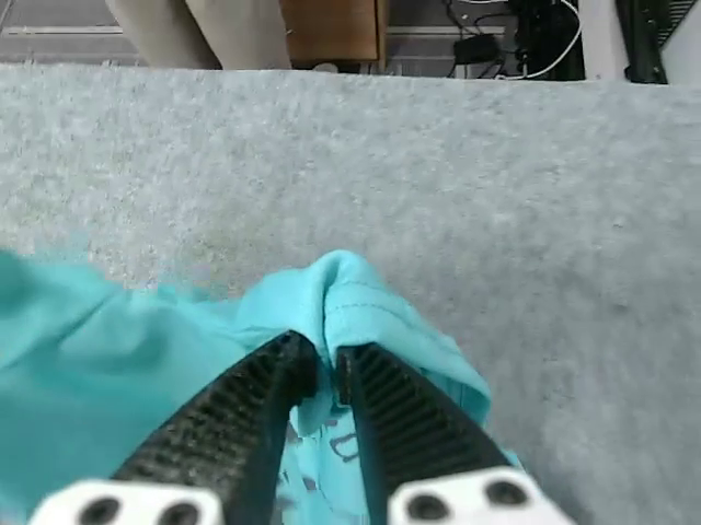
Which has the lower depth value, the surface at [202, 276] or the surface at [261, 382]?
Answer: surface at [261, 382]
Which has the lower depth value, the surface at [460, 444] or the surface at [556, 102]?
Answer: surface at [460, 444]
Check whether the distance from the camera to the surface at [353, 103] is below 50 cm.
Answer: Yes.
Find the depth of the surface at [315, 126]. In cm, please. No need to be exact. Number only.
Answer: 35
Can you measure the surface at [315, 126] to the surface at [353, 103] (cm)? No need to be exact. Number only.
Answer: 3
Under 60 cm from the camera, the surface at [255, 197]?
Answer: Yes.
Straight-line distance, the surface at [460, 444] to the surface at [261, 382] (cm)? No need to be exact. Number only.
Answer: 4
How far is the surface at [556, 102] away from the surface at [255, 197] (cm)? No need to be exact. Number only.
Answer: 21
